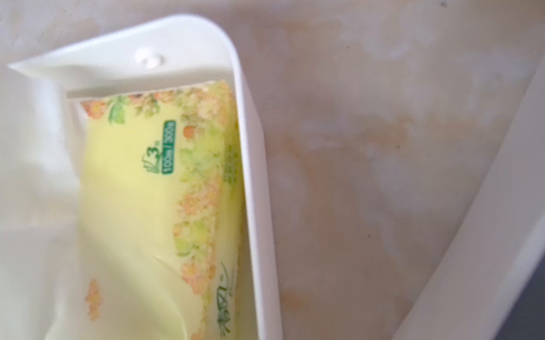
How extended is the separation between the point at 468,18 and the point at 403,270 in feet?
0.297

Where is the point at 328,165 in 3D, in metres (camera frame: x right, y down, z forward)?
(0.021, -0.001, 0.148)

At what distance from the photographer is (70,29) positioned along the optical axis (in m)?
0.173

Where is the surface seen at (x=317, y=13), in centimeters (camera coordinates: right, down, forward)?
(1.6, -6.0, 16.1)

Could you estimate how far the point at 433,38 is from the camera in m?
0.154

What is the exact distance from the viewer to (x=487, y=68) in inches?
5.91

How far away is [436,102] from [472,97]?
11mm

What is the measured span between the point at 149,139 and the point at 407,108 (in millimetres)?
99

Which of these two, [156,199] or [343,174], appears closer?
[156,199]

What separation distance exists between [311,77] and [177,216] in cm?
8.5

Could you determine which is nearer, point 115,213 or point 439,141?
point 115,213

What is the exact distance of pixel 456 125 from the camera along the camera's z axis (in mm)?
147

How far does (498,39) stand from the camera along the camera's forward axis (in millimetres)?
152

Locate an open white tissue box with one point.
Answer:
(259, 178)

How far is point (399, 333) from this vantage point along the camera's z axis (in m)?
0.134

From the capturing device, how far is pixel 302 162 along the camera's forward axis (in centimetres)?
14.9

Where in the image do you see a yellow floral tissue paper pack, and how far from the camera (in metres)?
(148, 230), 0.099 metres

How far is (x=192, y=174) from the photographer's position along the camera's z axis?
10.4cm
